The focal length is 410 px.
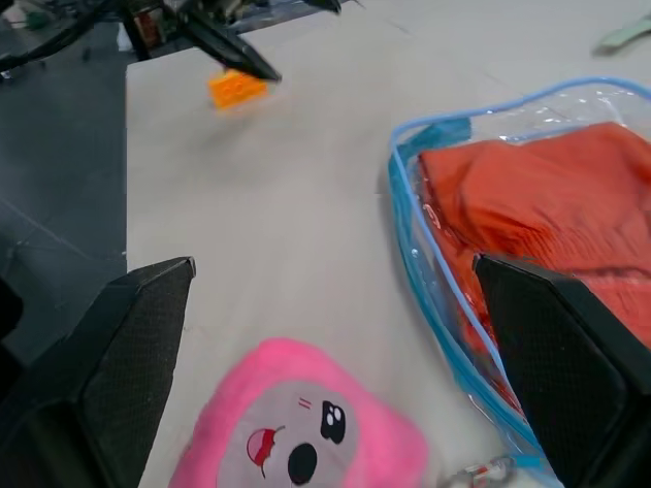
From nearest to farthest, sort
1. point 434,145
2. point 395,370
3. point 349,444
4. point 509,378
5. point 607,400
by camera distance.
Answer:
point 607,400 < point 509,378 < point 349,444 < point 395,370 < point 434,145

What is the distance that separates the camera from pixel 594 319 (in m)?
0.066

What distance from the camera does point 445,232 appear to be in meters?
0.252

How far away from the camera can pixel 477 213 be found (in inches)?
9.51

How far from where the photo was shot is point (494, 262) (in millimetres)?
95

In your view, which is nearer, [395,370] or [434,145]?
[395,370]

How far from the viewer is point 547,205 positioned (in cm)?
24.1

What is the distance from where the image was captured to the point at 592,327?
0.065 m

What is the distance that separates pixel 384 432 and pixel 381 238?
0.153m

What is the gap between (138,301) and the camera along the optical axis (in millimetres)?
72

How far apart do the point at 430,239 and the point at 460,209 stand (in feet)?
0.098

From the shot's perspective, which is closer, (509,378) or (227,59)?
(509,378)

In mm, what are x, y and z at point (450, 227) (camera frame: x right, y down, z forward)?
(77, -10, 251)

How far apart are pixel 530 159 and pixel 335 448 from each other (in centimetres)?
22.6

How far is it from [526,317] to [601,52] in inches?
19.15

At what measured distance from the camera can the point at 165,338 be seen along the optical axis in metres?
0.083

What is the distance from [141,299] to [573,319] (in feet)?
0.246

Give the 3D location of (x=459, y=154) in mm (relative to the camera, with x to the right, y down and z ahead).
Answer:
(94, -63, 285)

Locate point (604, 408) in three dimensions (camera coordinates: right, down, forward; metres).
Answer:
(0.042, 0.025, 0.061)

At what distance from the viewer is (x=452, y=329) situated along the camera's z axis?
0.210 m

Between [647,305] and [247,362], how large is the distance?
0.195 m

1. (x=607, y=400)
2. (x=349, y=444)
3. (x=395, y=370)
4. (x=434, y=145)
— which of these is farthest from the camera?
(x=434, y=145)
